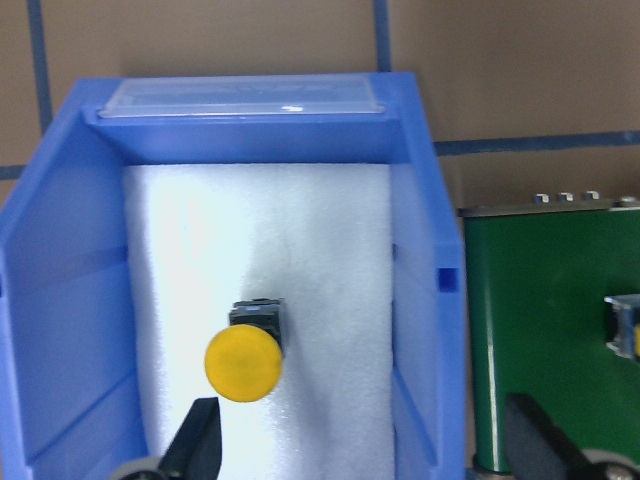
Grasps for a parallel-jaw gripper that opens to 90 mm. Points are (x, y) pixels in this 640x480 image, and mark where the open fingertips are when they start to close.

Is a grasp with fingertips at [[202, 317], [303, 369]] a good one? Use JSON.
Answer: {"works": true}

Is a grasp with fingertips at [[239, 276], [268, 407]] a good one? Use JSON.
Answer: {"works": true}

